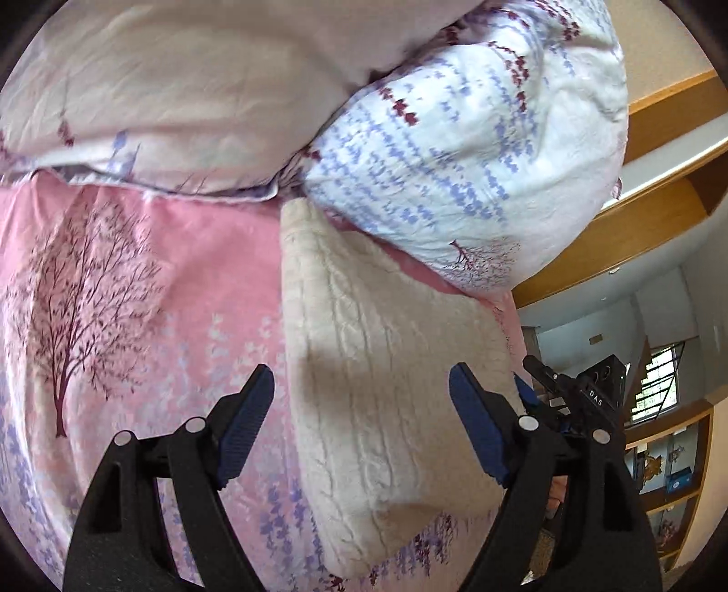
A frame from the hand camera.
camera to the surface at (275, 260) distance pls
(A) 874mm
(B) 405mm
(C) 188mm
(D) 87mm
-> C
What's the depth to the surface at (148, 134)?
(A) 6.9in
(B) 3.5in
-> B
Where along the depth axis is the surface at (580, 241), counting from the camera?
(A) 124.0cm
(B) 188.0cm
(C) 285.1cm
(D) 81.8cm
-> A
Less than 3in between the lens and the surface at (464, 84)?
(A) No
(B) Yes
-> A
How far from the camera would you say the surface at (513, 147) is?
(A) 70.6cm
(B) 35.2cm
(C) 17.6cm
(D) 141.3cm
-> C
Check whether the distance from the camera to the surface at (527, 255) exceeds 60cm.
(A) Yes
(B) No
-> B
